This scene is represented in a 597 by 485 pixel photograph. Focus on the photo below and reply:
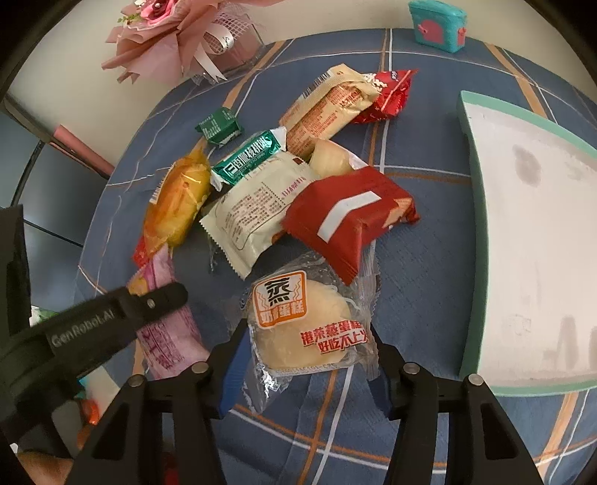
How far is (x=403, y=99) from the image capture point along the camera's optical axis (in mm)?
145

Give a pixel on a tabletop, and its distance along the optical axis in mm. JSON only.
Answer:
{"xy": [418, 261], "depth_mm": 134}

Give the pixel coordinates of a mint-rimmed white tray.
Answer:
(530, 239)

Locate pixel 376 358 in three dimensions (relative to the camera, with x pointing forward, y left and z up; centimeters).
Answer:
(8.4, -3.0, -3.9)

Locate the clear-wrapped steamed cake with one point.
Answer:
(299, 321)

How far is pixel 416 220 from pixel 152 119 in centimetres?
64.5

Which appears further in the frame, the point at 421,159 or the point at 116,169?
the point at 116,169

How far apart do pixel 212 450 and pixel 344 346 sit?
2.67 inches

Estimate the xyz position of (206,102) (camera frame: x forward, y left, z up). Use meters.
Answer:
(0.304, 0.168, 0.280)

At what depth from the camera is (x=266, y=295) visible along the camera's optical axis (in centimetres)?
11.1

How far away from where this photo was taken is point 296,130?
0.165 metres

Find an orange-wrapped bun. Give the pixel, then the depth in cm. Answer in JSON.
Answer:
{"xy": [179, 202], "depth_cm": 17.6}

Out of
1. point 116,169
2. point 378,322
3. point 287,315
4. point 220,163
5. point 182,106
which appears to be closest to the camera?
point 287,315

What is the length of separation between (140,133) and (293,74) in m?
0.458

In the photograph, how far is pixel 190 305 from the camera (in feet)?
0.604

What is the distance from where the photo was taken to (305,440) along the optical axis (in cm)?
12.0

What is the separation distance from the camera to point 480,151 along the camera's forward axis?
4.33 inches

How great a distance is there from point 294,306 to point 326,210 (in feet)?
0.157

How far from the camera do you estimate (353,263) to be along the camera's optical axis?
10.0 centimetres

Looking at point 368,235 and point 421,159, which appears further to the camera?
point 421,159

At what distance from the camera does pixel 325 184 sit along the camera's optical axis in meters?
0.114
